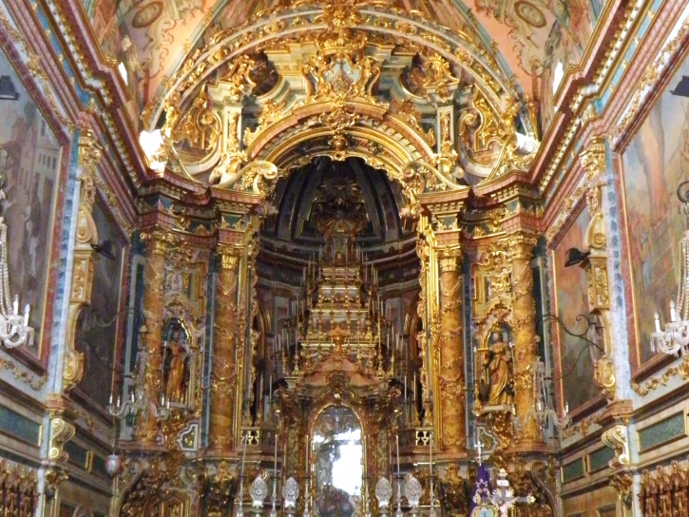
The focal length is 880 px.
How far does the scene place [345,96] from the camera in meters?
18.3

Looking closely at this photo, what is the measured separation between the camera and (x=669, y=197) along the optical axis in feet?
34.4

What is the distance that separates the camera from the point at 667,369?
10.4 meters

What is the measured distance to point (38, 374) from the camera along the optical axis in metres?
11.3

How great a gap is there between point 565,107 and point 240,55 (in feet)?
24.0

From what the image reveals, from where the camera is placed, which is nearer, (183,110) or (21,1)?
(21,1)

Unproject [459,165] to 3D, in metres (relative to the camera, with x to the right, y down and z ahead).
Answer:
(2.38, -1.92, 18.23)

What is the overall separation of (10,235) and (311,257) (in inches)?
423

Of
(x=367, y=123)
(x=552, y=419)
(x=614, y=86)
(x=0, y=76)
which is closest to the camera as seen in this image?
(x=0, y=76)

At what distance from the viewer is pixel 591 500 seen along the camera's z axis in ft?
44.1

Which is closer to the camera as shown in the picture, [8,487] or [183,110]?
[8,487]

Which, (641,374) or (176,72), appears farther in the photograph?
(176,72)

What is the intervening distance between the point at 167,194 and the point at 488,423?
7.51 meters

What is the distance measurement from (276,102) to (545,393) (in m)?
8.15

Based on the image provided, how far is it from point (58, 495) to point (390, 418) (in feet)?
25.6

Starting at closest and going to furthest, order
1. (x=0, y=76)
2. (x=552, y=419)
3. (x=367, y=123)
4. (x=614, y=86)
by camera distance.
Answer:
1. (x=0, y=76)
2. (x=614, y=86)
3. (x=552, y=419)
4. (x=367, y=123)

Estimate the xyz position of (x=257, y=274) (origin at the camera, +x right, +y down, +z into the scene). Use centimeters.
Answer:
(-191, 34, 1924)

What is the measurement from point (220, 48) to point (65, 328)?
26.3 feet

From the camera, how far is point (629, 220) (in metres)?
12.0

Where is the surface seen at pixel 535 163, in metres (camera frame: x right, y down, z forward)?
(3.53, -1.75, 16.27)

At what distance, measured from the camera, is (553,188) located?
1592 cm

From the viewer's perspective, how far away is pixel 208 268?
57.4 feet

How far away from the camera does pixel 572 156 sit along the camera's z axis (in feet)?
47.5
